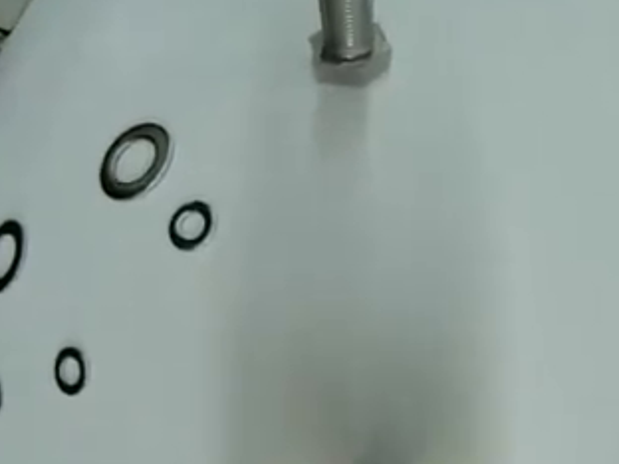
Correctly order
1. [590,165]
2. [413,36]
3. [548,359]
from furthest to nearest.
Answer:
[413,36] → [590,165] → [548,359]

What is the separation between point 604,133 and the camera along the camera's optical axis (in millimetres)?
144

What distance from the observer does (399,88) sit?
161mm

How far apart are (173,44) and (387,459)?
8.06 inches

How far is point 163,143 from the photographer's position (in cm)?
16.8

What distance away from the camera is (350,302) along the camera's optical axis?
5.31 inches

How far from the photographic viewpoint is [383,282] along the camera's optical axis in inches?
5.33

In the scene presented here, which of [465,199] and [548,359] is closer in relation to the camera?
[548,359]

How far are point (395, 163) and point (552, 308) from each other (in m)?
0.075

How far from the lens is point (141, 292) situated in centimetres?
14.7

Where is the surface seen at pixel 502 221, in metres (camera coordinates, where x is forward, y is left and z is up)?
(0.137, -0.067, 0.006)

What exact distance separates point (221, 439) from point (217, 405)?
0.011m

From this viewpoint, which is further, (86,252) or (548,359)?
(86,252)

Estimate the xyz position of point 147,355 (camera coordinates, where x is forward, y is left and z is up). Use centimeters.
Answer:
(13.9, 5.9, -4.2)

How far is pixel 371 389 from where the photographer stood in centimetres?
12.4

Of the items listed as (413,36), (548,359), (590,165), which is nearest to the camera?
(548,359)

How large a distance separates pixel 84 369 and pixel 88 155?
0.095 meters

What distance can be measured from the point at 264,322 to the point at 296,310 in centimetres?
1.1

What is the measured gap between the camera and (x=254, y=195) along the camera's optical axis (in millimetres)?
153

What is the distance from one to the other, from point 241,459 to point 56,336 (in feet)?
0.303

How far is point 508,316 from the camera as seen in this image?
12.5cm

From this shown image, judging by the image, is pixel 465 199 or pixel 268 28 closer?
pixel 465 199

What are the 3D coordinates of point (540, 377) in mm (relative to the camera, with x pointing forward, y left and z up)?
(117, -75, -46)
